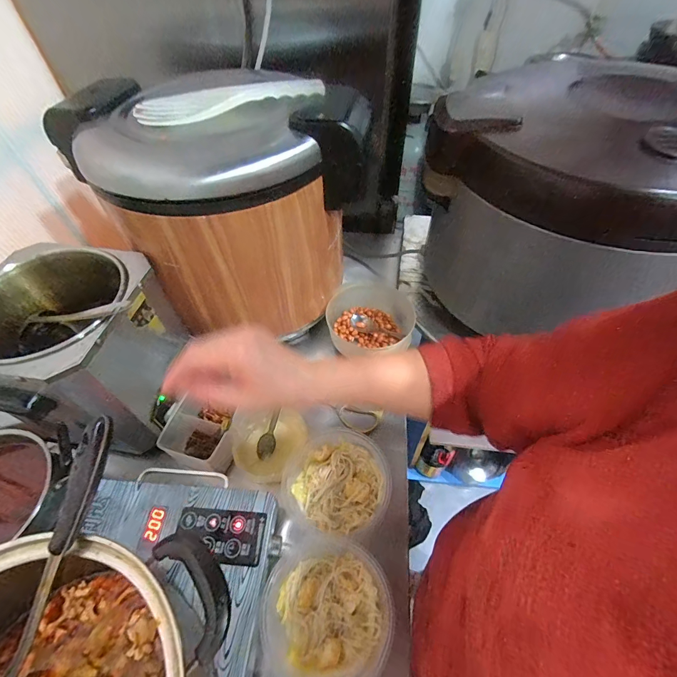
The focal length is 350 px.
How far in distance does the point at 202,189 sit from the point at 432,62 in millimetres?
1590

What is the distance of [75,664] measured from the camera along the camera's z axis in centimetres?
35.4

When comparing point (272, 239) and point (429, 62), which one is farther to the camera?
point (429, 62)

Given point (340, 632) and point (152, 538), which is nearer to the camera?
point (340, 632)

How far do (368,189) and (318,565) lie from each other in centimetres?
76.3

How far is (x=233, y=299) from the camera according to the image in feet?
1.777

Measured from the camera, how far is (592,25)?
1.129 m

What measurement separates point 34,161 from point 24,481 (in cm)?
57.6

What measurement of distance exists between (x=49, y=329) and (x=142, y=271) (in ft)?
0.524

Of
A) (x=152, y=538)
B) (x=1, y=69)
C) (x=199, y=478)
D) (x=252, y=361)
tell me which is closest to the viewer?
(x=252, y=361)

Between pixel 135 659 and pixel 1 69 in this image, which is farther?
pixel 1 69

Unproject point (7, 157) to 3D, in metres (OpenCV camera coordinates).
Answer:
(-0.574, -0.314, 0.610)

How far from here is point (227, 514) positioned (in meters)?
0.462

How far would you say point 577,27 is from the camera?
137.2 cm

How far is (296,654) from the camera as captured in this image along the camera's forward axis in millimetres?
389

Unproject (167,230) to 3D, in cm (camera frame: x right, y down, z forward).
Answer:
(-22.0, -13.9, 45.4)

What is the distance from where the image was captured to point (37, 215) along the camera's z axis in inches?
25.97

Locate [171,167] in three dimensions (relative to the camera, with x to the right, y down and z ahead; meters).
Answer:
(-0.198, -0.203, 0.417)

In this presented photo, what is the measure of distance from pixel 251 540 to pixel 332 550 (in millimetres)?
103

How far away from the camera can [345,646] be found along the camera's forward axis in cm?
38.9

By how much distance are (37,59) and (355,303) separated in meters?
0.753

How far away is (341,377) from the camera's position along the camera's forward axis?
0.330 m

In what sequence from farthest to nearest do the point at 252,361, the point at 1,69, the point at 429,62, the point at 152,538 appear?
1. the point at 429,62
2. the point at 1,69
3. the point at 152,538
4. the point at 252,361
